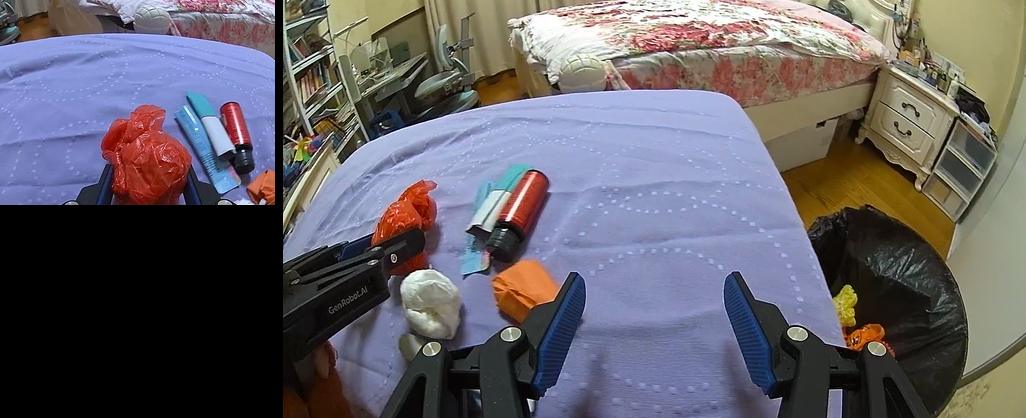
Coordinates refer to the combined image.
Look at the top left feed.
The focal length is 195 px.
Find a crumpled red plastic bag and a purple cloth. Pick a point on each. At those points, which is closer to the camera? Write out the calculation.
Crumpled red plastic bag: at (148, 161), depth ≈ 10.1 cm
Purple cloth: at (18, 115), depth ≈ 17.5 cm
Comparison: 10.1 < 17.5
Answer: crumpled red plastic bag
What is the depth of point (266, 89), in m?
0.241
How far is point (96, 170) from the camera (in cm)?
14.6
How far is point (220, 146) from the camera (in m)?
0.150
